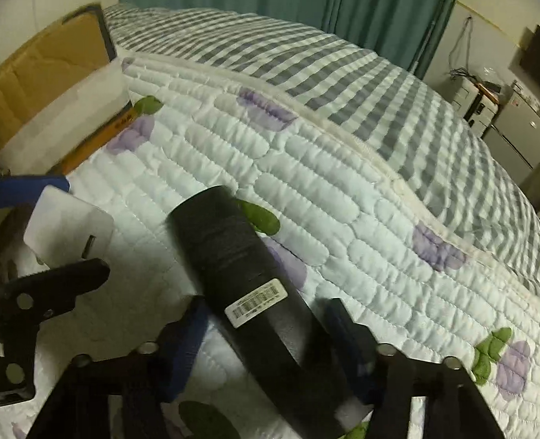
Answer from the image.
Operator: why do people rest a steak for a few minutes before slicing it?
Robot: resting lets the juices settle so less of them run out when it's cut.
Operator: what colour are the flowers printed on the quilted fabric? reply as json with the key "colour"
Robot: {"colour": "purple"}
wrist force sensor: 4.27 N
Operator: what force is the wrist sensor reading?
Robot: the wrist force sensor reads 4.27 N.
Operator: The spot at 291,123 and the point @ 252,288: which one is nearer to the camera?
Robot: point @ 252,288
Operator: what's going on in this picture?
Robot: a gripper with black jaws is over a long dark object with a barcode sticker, lying on a white quilted cloth with purple flowers and green leaves.
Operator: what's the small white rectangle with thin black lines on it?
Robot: it's a barcode sticker.
